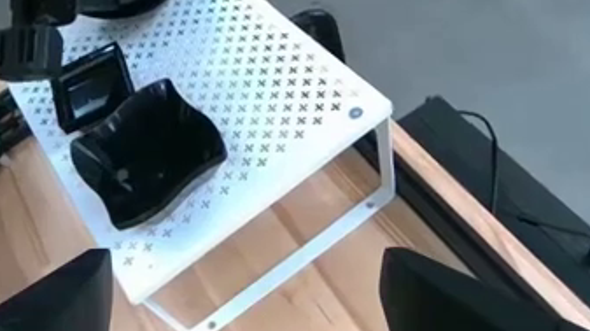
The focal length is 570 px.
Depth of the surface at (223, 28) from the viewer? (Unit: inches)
18.3
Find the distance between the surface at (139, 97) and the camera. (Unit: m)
0.389
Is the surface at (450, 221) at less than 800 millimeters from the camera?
yes
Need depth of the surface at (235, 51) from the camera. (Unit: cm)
45.0
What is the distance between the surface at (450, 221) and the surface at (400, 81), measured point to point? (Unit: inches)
46.9
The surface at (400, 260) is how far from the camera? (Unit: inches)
4.0
